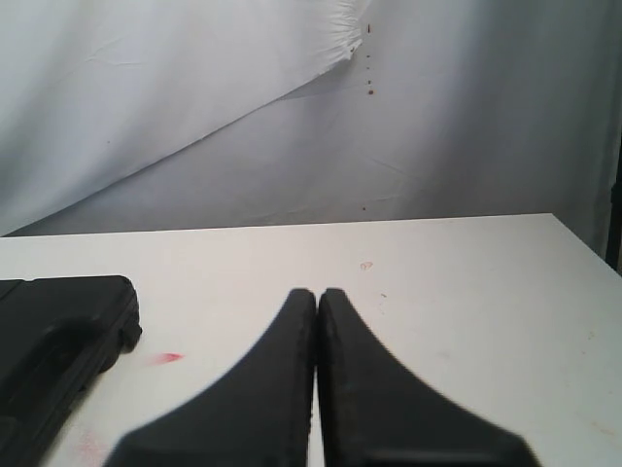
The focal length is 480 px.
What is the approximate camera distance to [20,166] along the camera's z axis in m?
0.892

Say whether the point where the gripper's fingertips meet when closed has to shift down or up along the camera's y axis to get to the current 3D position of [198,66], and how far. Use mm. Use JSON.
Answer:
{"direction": "up", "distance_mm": 289}

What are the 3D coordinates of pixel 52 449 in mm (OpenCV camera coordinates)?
(-194, 179, 366)

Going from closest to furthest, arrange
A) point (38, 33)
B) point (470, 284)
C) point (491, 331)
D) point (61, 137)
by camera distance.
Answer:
point (491, 331), point (470, 284), point (38, 33), point (61, 137)

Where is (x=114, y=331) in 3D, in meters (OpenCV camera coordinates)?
(-0.179, 0.107, 0.442)

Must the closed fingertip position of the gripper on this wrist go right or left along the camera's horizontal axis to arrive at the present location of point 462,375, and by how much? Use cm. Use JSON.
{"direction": "right", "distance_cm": 12.8}

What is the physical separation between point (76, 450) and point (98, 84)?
65.1 cm

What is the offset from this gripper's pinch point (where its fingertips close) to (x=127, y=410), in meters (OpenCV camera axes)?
(-0.152, 0.128, 0.279)

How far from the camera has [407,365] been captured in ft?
1.400

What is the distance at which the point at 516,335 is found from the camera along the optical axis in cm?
45.5

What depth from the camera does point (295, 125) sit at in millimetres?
890

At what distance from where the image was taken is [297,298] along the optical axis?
0.112 meters

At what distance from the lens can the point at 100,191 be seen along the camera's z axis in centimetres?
92.8

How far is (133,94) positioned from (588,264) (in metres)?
0.745

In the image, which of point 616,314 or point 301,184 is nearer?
point 616,314

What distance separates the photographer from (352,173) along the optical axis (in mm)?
937

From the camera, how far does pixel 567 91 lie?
0.864m

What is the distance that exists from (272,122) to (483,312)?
1.766ft

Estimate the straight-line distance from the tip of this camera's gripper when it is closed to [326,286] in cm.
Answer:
43.5

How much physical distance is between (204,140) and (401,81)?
37.6 cm

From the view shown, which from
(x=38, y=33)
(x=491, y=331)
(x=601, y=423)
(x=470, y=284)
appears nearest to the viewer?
(x=601, y=423)

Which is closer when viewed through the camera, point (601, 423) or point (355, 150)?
point (601, 423)

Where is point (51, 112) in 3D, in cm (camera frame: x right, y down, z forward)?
(-45.6, -17.9, 85.2)

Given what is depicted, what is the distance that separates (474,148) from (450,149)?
4.5 centimetres

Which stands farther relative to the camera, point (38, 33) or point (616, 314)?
point (38, 33)

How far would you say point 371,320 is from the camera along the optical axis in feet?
1.601

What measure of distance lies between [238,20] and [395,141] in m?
0.352
